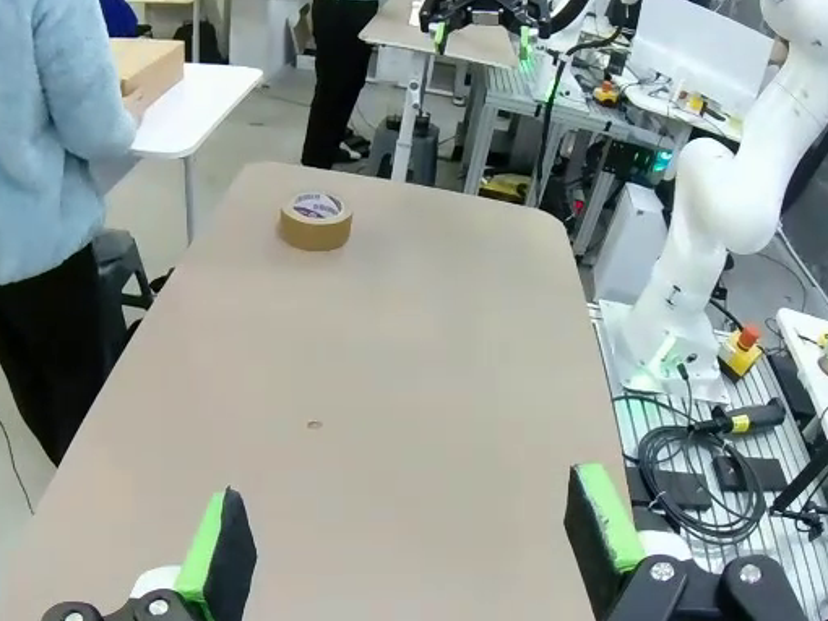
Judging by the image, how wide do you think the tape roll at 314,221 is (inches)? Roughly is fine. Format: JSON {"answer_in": 4}
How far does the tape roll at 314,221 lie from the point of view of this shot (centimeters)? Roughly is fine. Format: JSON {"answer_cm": 84}
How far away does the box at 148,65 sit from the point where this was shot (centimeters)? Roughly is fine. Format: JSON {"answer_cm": 120}
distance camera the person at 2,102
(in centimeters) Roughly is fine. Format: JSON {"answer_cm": 64}
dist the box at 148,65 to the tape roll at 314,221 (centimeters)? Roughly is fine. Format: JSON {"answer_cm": 71}
